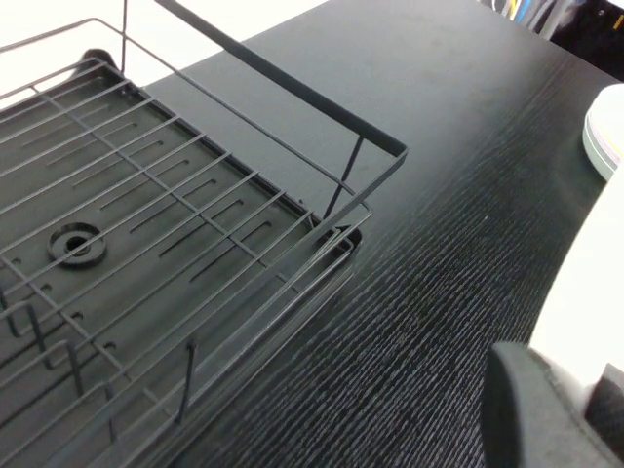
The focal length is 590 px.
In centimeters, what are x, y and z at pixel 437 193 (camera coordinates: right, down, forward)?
(12.9, -5.4, 59.4)

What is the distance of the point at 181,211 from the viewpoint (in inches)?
19.49

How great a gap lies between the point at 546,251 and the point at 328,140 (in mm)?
241

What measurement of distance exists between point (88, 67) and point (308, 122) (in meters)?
0.221

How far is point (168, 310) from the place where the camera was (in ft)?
1.395

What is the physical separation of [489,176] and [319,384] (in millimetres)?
329

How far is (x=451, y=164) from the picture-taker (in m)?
0.631

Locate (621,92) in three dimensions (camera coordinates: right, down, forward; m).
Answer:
(0.391, -0.194, 0.745)

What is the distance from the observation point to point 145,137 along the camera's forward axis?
54.3cm

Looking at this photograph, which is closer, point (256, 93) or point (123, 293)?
point (123, 293)

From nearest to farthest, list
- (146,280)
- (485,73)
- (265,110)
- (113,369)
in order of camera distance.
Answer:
(113,369)
(146,280)
(265,110)
(485,73)

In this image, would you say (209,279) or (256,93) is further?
(256,93)

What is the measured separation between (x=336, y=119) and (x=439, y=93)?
12.85 inches

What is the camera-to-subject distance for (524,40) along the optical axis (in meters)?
0.884

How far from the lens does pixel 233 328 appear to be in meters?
0.430

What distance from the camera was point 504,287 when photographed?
0.526 meters

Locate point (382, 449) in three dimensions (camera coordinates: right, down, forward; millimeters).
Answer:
(50, 135, 397)

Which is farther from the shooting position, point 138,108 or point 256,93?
point 256,93

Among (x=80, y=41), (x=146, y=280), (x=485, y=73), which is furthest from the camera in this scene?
(x=485, y=73)

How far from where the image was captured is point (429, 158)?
2.066ft

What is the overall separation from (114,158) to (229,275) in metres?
0.155

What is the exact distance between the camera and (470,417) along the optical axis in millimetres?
431
